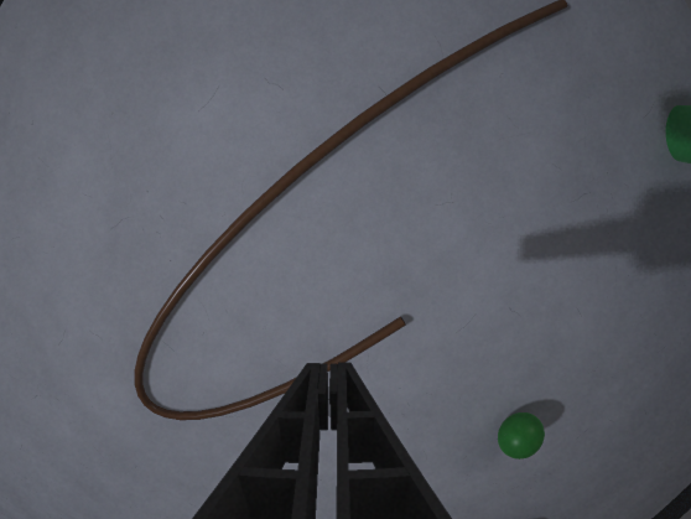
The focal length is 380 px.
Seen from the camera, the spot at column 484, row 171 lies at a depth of 212 millimeters.
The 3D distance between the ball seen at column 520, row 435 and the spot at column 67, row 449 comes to 417 millimeters.
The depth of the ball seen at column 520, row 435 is 249 millimeters.
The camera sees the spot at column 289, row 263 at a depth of 224 millimeters.
